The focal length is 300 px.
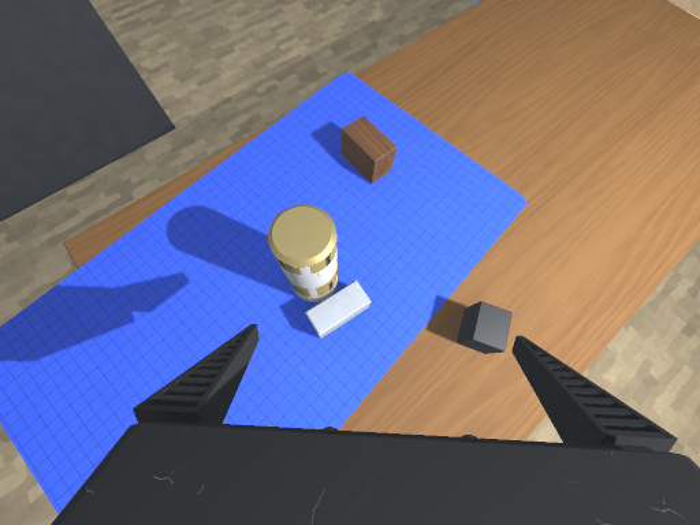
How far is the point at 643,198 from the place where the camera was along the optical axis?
40.8cm

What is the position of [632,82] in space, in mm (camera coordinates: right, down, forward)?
(459, -292, 483)

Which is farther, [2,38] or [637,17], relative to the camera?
[2,38]

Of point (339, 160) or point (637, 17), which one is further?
point (637, 17)

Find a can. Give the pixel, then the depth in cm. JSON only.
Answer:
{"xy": [306, 250], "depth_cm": 22.2}

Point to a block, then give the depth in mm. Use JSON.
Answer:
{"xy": [338, 308], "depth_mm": 308}

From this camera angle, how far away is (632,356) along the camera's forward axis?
4.027ft

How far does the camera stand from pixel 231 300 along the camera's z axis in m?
0.342

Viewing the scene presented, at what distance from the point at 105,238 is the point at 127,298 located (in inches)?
3.43

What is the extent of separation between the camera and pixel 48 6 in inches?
37.55

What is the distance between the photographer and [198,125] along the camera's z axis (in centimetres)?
155.3

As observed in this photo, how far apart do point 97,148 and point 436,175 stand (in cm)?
164.4

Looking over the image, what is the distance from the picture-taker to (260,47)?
1760mm

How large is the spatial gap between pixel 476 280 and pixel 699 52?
610mm

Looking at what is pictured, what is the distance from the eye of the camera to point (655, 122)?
0.456 metres

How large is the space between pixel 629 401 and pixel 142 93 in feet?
7.870

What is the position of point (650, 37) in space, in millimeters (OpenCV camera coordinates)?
(527, -395, 522)

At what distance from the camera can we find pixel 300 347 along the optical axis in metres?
0.327

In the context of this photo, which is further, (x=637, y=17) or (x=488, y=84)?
(x=637, y=17)
